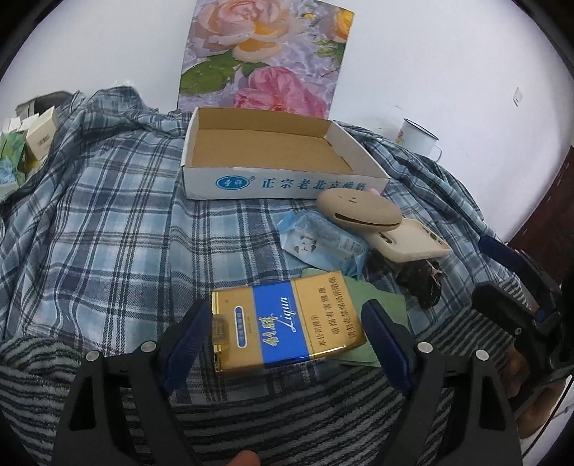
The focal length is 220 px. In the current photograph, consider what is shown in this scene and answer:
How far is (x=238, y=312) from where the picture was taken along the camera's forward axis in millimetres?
123

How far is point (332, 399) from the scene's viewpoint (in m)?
0.104

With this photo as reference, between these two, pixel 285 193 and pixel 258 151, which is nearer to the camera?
pixel 285 193

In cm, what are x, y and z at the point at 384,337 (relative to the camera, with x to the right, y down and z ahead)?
(4.2, 4.1, 8.2)

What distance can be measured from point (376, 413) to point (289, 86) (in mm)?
465

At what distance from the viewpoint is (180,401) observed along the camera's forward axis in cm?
8.7

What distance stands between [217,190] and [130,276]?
0.363 feet

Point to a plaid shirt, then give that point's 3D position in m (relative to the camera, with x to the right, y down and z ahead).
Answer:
(108, 215), at (-0.178, -0.026, 0.164)

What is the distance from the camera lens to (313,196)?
238 mm

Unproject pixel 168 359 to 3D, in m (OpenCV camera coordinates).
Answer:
(-0.042, 0.042, 0.062)

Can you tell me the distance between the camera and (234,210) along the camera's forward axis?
0.662 feet

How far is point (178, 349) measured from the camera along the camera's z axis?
0.069 metres

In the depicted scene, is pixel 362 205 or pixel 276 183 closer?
pixel 362 205

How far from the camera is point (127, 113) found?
0.829 ft

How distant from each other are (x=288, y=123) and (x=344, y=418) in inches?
15.30

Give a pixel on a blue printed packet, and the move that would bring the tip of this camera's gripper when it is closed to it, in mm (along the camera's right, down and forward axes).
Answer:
(319, 244), offset (26, -33, 44)

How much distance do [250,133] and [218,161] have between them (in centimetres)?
10.5

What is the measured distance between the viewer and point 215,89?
31.4 centimetres

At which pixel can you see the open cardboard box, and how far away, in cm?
(287, 183), 21.4 cm

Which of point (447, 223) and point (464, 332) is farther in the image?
point (447, 223)
